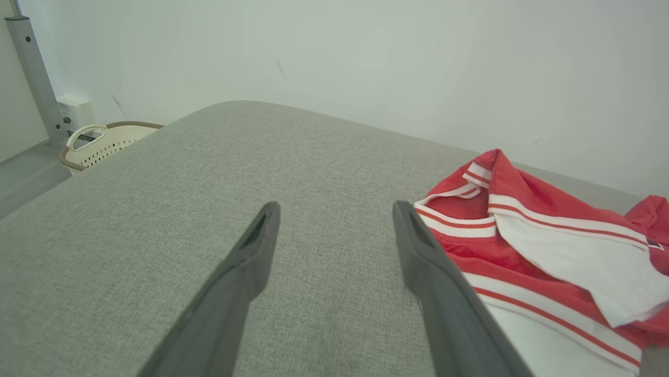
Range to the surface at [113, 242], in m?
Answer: I'd estimate 0.194 meters.
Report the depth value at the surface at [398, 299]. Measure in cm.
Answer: It's roughly 19.1 centimeters from the lens.
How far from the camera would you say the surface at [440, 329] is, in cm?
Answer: 6.8 centimeters from the camera.
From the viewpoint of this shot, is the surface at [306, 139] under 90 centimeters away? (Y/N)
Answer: Y
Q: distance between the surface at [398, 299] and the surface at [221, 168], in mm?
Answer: That's roughly 198 millimeters.
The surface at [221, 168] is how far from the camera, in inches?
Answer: The camera is 10.9 inches from the surface at [221, 168].
